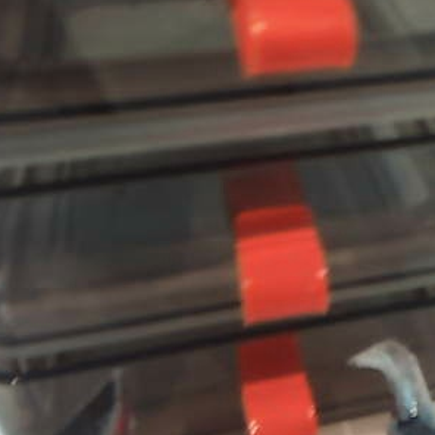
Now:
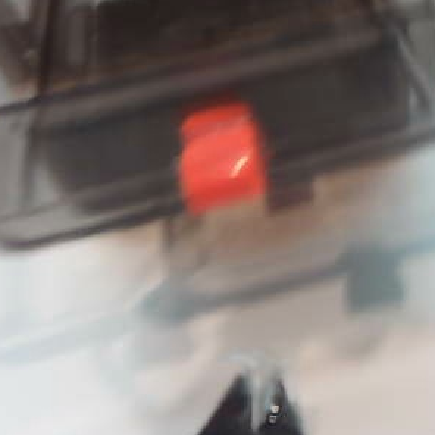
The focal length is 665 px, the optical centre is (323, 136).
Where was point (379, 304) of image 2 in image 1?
out of view
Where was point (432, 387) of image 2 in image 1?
out of view
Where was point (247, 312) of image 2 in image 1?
out of view
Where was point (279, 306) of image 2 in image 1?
out of view
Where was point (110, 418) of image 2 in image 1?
out of view
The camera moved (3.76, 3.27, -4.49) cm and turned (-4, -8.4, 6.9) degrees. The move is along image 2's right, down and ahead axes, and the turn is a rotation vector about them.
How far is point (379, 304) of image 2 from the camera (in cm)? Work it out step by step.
Same point in image 1: out of view, so can't triangulate
Depth ≈ 20.6 cm
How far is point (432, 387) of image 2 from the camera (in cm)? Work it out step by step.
Same point in image 1: out of view, so can't triangulate
Depth ≈ 18.3 cm
